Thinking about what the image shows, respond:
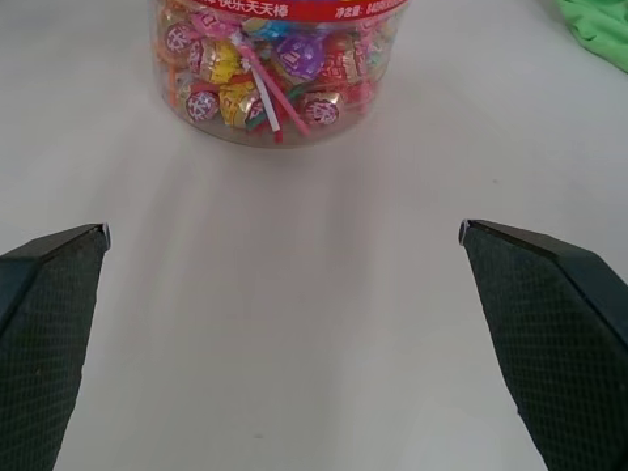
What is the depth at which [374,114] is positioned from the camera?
31.8 cm

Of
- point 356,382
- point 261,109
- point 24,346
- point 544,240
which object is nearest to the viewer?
point 24,346

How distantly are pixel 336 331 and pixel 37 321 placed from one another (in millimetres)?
159

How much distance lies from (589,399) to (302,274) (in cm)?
16.7

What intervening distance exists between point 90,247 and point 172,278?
0.436ft

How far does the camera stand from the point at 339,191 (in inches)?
10.66

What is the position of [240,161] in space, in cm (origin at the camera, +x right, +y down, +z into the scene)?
(-4.1, -4.0, 27.5)

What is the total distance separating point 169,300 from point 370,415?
0.092 meters

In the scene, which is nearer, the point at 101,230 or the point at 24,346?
the point at 24,346

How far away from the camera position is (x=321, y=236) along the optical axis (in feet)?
0.817

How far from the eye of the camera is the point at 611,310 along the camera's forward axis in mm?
70

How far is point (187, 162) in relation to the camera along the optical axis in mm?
267

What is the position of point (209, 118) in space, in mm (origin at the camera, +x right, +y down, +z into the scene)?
(-58, -64, 275)

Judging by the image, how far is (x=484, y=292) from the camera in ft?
0.323

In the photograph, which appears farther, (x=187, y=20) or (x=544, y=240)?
(x=187, y=20)

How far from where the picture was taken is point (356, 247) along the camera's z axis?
248 millimetres

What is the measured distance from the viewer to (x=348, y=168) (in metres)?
0.284

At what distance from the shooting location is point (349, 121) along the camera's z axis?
0.982ft

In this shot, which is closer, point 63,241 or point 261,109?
point 63,241

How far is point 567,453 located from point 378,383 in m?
0.131

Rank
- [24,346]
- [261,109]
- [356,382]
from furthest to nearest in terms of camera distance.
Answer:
[261,109] > [356,382] > [24,346]

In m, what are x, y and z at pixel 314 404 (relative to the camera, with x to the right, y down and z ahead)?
(-0.001, 0.063, 0.195)
